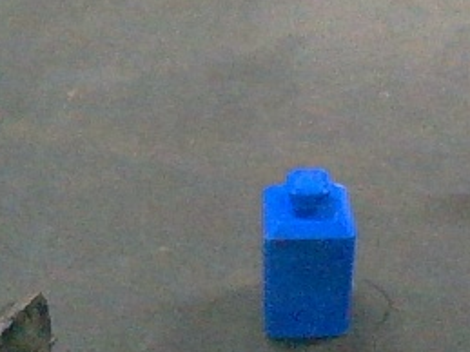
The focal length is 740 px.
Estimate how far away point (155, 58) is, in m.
0.737
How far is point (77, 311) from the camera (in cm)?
42.0
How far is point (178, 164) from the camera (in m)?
0.558
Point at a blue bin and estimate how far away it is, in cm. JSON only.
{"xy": [309, 224], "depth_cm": 36.9}
